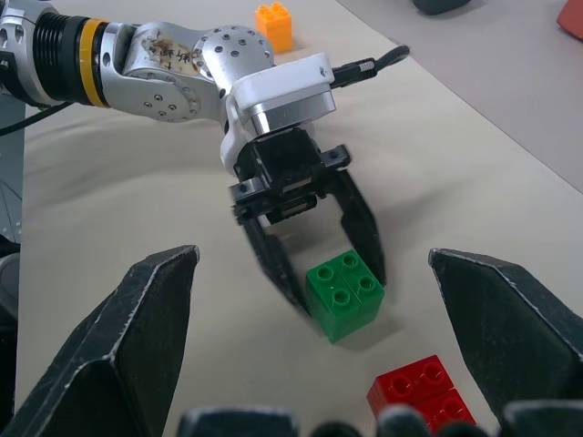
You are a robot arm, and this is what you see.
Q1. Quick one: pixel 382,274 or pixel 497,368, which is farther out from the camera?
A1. pixel 382,274

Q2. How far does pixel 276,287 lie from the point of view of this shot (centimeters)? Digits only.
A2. 20.5

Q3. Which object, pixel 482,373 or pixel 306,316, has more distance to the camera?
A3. pixel 306,316

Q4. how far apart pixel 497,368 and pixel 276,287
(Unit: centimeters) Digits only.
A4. 14.0

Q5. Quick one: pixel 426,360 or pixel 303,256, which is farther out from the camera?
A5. pixel 303,256

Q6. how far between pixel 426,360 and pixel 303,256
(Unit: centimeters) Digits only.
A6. 9.8

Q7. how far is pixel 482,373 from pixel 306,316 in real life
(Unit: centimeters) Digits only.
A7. 14.0

